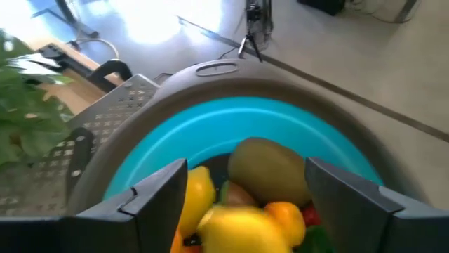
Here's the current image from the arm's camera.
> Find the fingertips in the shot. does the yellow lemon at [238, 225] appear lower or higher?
lower
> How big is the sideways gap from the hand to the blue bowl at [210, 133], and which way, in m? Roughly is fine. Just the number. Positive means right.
-0.03
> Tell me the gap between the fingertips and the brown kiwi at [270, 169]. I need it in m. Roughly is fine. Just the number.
0.06
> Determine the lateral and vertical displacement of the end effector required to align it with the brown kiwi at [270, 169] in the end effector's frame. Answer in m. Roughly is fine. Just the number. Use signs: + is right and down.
[0.02, 0.03]
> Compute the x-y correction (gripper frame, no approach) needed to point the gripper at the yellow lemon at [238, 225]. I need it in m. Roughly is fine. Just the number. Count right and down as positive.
[-0.01, 0.03]
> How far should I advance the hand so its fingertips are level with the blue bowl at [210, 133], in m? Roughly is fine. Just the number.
0.08
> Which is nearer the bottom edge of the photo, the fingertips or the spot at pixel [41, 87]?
the fingertips
